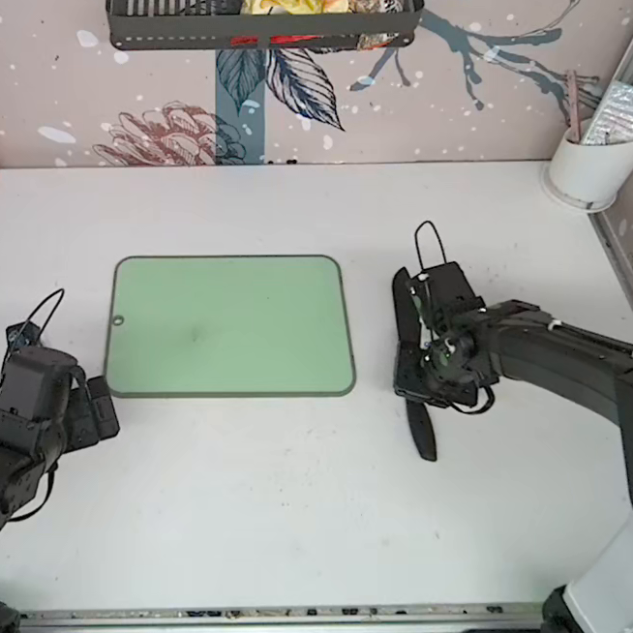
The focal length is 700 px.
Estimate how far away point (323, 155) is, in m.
1.251
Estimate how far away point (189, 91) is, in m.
1.169
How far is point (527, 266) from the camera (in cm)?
110.7
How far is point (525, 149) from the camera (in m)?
1.218
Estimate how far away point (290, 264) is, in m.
1.078
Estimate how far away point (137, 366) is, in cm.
97.8
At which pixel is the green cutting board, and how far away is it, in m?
(179, 324), 1.010 m
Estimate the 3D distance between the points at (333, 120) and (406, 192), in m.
0.176
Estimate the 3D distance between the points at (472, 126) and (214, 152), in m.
0.458
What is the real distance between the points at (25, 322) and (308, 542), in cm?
42.1
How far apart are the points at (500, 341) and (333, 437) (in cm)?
32.4
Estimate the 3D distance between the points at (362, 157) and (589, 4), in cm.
41.7
